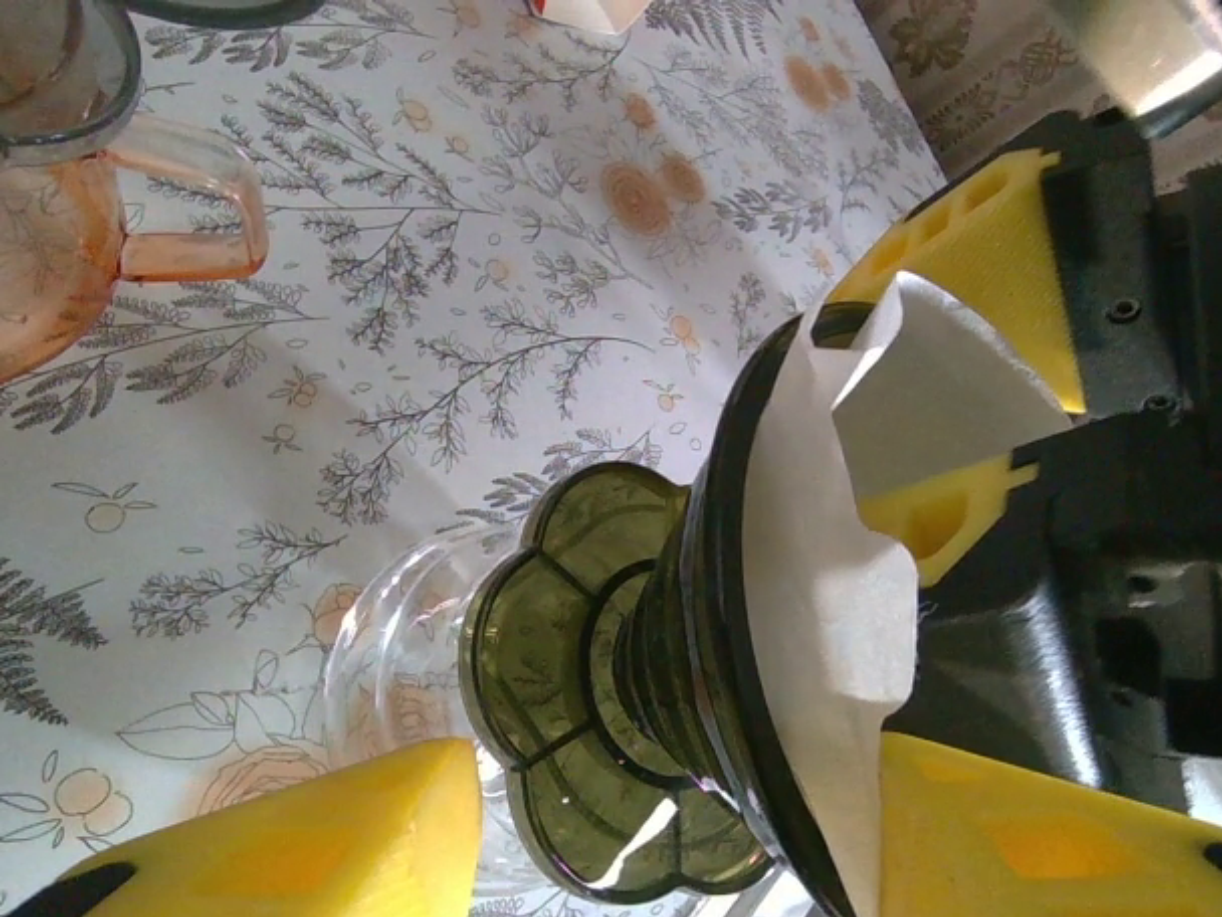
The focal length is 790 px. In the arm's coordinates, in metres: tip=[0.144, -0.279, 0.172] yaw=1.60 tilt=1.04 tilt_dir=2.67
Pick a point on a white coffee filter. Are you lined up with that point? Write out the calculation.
White coffee filter: pixel (835, 543)
Going straight down, the gripper lands at: (665, 770)
Offset right in the image ≈ 0.005 m
Offset up in the image ≈ 0.023 m
Image right, in the arm's axes = (cos(yaw), sin(yaw)) = (cos(1.60), sin(1.60)) = (-0.029, 1.000)
Image up, in the arm's axes = (-sin(yaw), cos(yaw)) = (-1.000, -0.029)
Move = offset right * image right + offset up * image up = 0.005 * (-0.029, 1.000) + 0.023 * (-1.000, -0.029) = (-0.023, 0.004) m
Goal = tip + move = (0.144, -0.279) + (-0.023, 0.004) = (0.121, -0.275) m
Length of the move = sqrt((-0.023)^2 + 0.004^2) = 0.023 m
Lined up (within 0.02 m)? 0.023 >= 0.02, so no
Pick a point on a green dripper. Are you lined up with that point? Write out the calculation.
Green dripper: pixel (603, 684)
Going straight down, the gripper lands at: (665, 770)
Offset right in the image ≈ 0.032 m (measured parallel to the ground, though from here the point appears left of the landing spot)
Offset up in the image ≈ 0.021 m
Image right, in the arm's axes = (cos(yaw), sin(yaw)) = (cos(1.60), sin(1.60)) = (-0.029, 1.000)
Image up, in the arm's axes = (-sin(yaw), cos(yaw)) = (-1.000, -0.029)
Move = offset right * image right + offset up * image up = 0.032 * (-0.029, 1.000) + 0.021 * (-1.000, -0.029) = (-0.022, 0.031) m
Goal = tip + move = (0.144, -0.279) + (-0.022, 0.031) = (0.122, -0.248) m
Length of the move = sqrt((-0.022)^2 + 0.031^2) = 0.038 m
Lined up (within 0.02 m)? 0.038 >= 0.02, so no
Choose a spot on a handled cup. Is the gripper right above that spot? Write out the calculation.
Handled cup: pixel (81, 222)
Going straight down, the gripper lands at: (665, 770)
Offset right in the image ≈ -0.079 m
Offset up in the image ≈ 0.128 m
Image right, in the arm's axes = (cos(yaw), sin(yaw)) = (cos(1.60), sin(1.60)) = (-0.029, 1.000)
Image up, in the arm's axes = (-sin(yaw), cos(yaw)) = (-1.000, -0.029)
Move = offset right * image right + offset up * image up = -0.079 * (-0.029, 1.000) + 0.128 * (-1.000, -0.029) = (-0.126, -0.083) m
Goal = tip + move = (0.144, -0.279) + (-0.126, -0.083) = (0.018, -0.362) m
Length of the move = sqrt((-0.126)^2 + (-0.083)^2) = 0.151 m
Lined up (within 0.02 m)? 0.151 >= 0.02, so no
